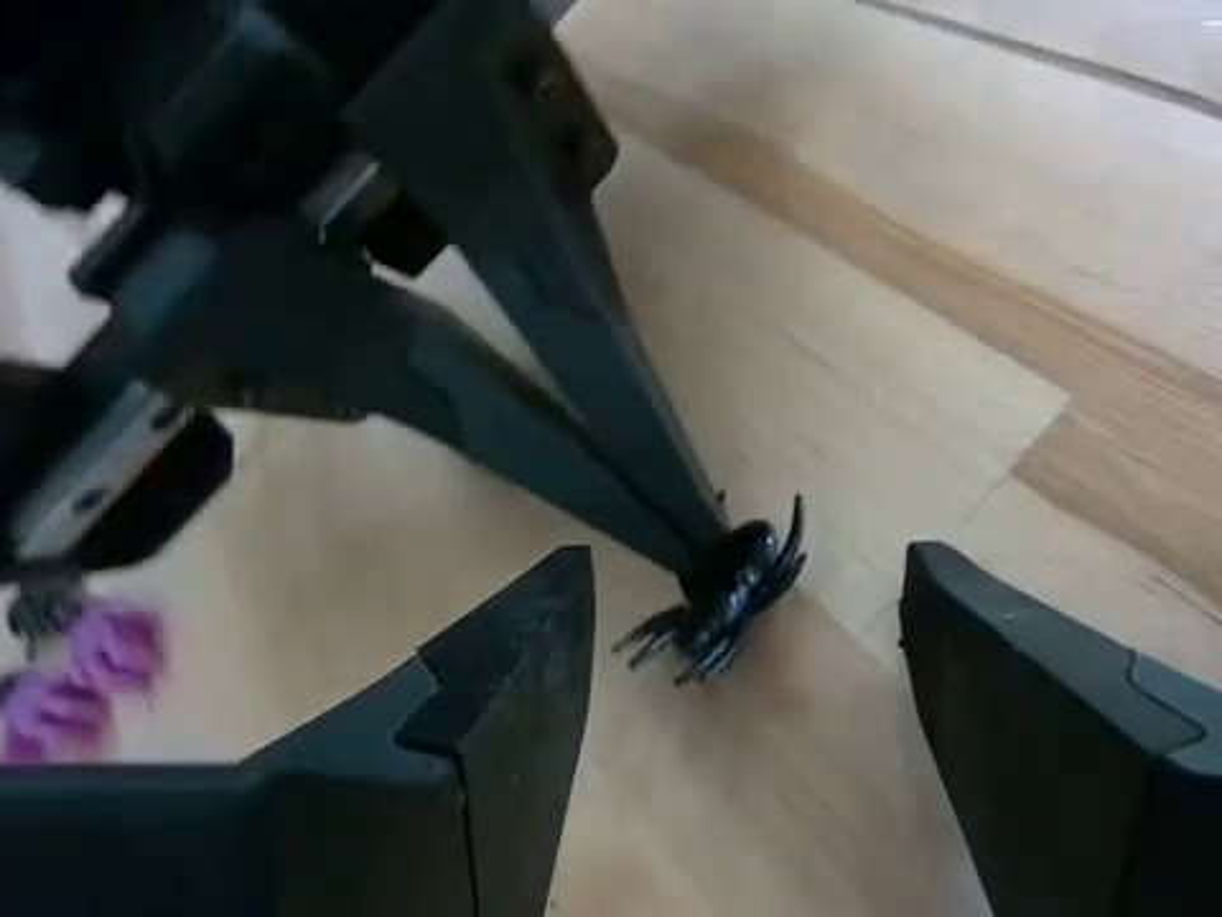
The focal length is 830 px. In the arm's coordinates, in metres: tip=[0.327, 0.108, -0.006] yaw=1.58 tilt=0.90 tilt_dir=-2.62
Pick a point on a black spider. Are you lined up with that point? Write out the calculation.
Black spider: at (747, 574)
Where the gripper would land, going straight down: (789, 607)
Error right in the picture ~ -0.003 m
Error up in the picture ~ 0.004 m
Picture right, in the arm's axes = (cos(yaw), sin(yaw)) = (cos(1.58), sin(1.58)) = (-0.009, 1.000)
Picture up, in the arm's axes = (-sin(yaw), cos(yaw)) = (-1.000, -0.009)
Move = error right * picture right + error up * picture up = -0.003 * (-0.009, 1.000) + 0.004 * (-1.000, -0.009) = (-0.004, -0.003) m
Goal = tip + move = (0.327, 0.108) + (-0.004, -0.003) = (0.323, 0.105) m
Distance to move = sqrt((-0.004)**2 + (-0.003)**2) = 0.005 m
Lined up (within 0.02 m)? 0.005 < 0.02, so yes
